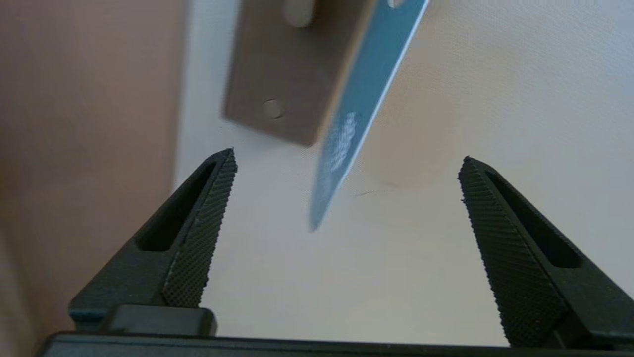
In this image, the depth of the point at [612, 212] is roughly 0.25m.
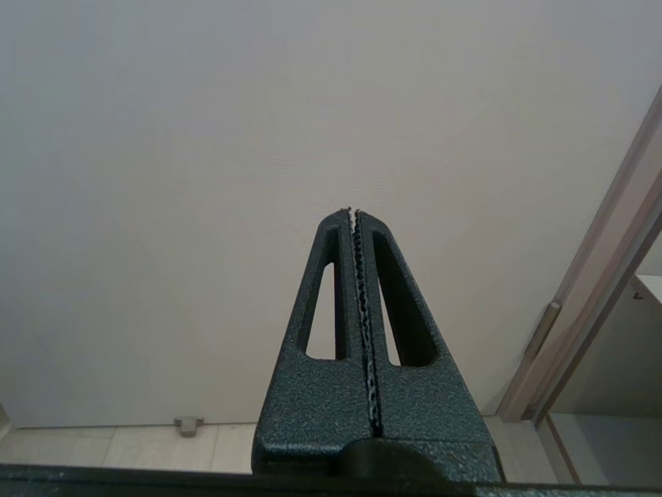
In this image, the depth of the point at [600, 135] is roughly 0.56m.
